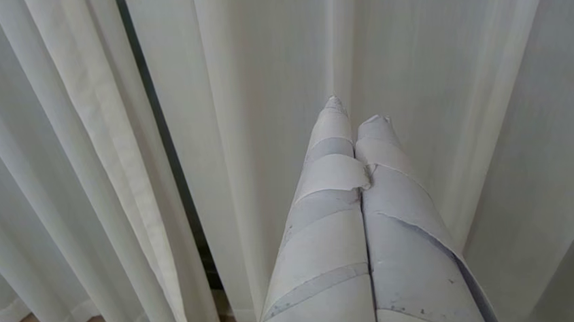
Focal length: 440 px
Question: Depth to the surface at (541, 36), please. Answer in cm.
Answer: 59.1cm or so.

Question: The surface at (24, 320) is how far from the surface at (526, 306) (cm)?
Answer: approx 133.4cm

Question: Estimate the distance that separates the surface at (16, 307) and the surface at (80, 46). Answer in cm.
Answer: They're about 95.5cm apart.

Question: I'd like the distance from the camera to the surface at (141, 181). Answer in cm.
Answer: Roughly 77.4cm.

